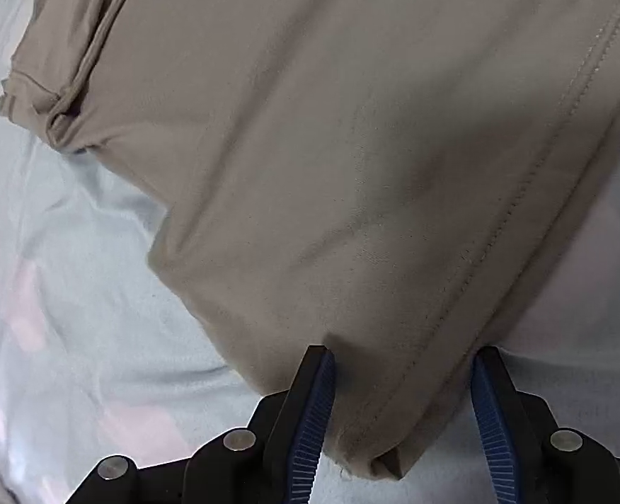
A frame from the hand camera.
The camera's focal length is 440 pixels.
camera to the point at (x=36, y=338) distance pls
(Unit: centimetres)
Maybe 22 cm.
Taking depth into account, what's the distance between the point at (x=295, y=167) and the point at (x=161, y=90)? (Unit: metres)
roughly 0.08 m
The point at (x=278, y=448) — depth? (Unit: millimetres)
Somewhere near 77 mm.
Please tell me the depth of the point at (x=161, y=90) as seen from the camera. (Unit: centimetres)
Depth: 17 cm.
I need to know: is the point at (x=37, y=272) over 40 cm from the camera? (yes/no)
no
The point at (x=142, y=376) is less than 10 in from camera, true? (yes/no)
yes
